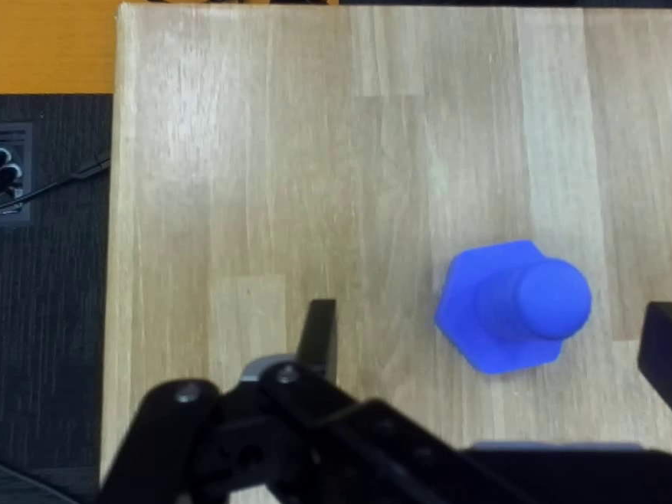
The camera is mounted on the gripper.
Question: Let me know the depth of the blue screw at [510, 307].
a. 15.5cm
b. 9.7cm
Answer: a.

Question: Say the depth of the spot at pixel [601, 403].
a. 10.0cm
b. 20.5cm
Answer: b.

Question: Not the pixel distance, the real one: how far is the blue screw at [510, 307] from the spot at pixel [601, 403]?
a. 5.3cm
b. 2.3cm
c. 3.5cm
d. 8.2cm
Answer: d.

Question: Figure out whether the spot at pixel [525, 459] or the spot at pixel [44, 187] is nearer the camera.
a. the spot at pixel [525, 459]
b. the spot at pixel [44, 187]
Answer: a.

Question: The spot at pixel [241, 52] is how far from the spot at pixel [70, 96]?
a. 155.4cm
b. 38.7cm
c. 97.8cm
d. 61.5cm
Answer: c.

